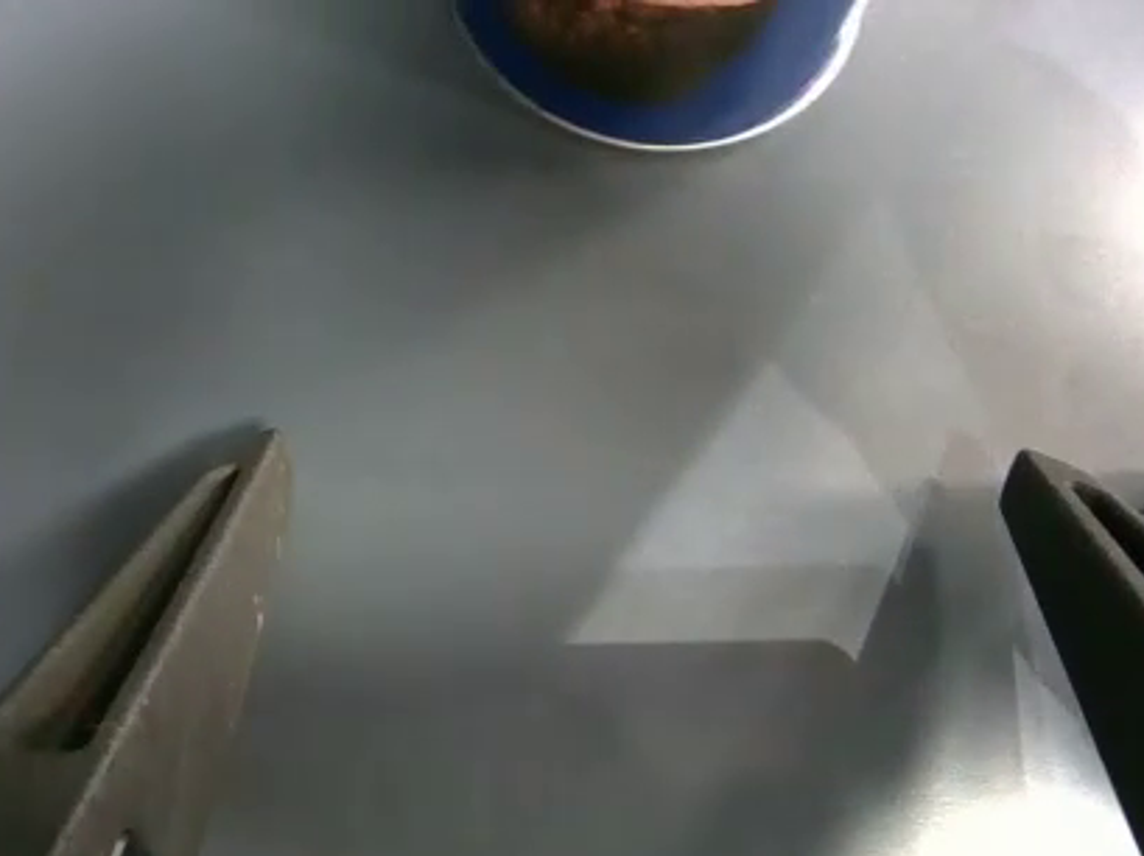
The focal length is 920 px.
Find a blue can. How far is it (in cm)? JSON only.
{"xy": [658, 74], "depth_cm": 13.3}
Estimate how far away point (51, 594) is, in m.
0.13
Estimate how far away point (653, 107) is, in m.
0.14
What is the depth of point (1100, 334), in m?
0.14
